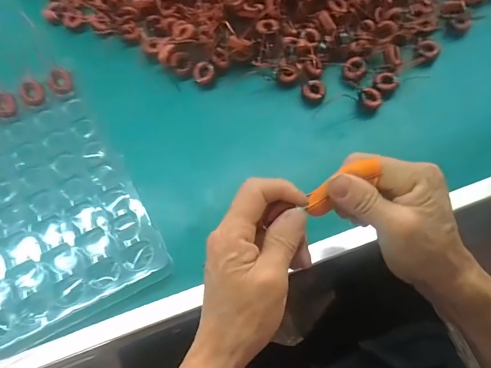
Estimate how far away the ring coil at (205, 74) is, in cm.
41.5
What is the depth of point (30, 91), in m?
0.399
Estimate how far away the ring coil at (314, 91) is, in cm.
40.0
